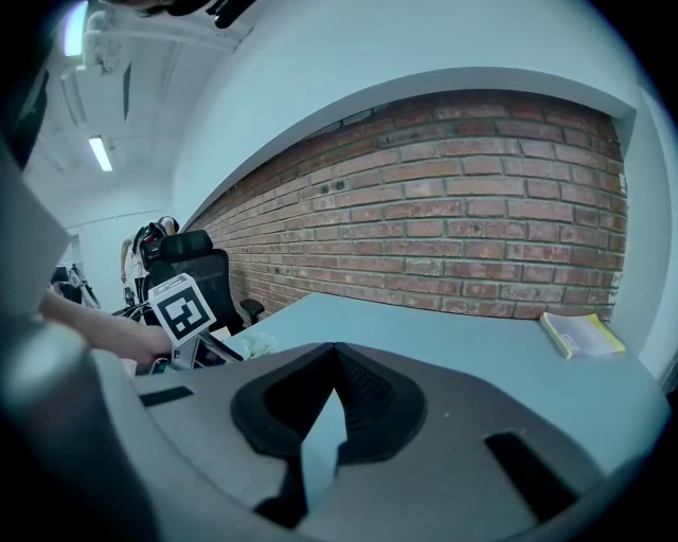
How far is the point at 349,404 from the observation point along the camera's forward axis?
8.2 centimetres

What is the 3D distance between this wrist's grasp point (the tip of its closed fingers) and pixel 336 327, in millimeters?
376

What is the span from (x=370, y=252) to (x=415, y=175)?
28.8 centimetres

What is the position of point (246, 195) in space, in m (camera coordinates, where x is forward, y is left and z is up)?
(0.908, 0.586, 0.460)

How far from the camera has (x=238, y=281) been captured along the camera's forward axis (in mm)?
1257

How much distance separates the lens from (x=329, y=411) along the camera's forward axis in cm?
21.1

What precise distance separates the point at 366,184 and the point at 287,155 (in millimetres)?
438

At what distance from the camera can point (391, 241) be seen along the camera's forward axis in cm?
50.2

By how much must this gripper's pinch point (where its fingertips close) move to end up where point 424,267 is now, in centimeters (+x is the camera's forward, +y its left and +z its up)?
(35.5, -27.8, 5.0)

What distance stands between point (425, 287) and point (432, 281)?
0.105 ft

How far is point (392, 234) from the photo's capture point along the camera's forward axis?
0.495 metres

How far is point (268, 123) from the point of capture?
19.51 inches

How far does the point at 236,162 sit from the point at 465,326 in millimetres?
1185

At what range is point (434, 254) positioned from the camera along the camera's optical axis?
1.431 ft

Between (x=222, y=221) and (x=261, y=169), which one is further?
(x=222, y=221)

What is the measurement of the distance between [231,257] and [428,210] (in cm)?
144.3

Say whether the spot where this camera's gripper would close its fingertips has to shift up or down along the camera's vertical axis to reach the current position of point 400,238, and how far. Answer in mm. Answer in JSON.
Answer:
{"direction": "up", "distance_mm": 140}

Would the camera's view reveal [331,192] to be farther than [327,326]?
Yes

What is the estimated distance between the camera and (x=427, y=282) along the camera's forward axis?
1.526 feet

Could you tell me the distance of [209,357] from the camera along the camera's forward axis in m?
0.168

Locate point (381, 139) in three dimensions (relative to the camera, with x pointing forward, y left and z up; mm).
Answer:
(428, -145, 411)

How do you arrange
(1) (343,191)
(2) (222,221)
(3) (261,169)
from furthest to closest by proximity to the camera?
(2) (222,221)
(3) (261,169)
(1) (343,191)

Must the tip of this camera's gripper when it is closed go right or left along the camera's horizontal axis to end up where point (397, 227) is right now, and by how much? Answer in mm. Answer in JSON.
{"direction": "right", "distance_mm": 199}

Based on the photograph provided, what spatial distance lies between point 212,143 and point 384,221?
4.599 ft

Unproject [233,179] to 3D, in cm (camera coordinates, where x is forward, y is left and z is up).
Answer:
(81.2, 63.3, 53.3)

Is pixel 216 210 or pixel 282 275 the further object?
pixel 216 210

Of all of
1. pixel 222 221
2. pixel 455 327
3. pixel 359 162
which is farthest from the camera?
pixel 222 221
